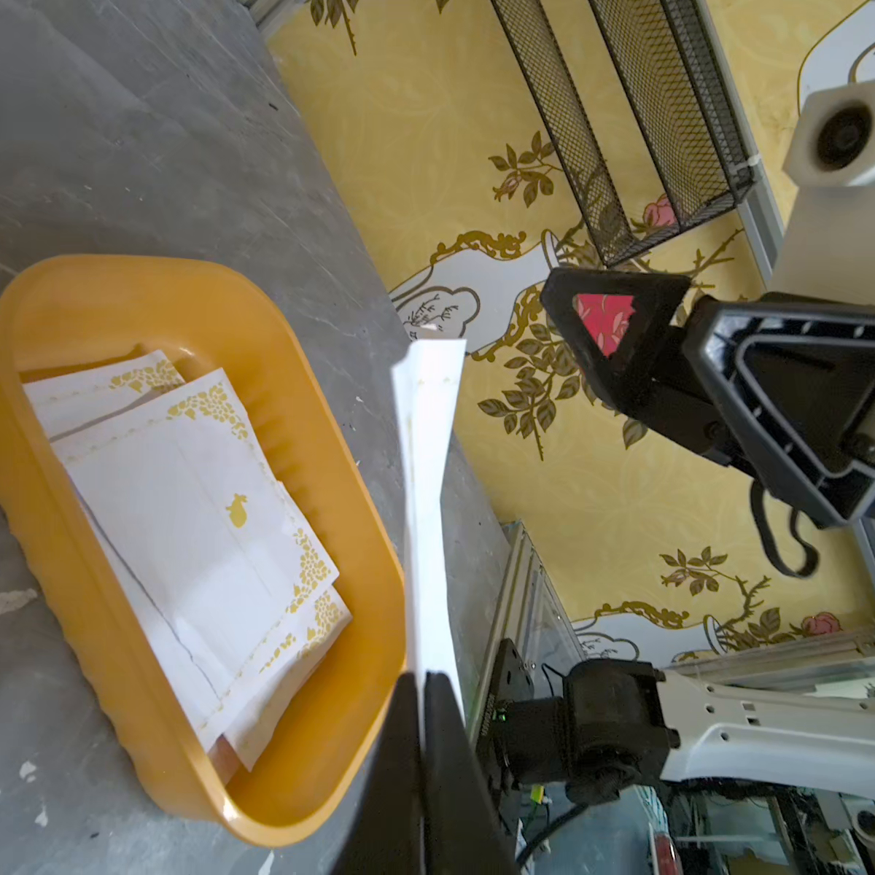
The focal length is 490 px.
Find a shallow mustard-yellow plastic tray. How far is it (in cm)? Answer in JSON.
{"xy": [86, 308], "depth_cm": 21.2}
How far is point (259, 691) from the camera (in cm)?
25.1
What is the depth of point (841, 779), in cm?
34.1
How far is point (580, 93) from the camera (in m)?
0.547
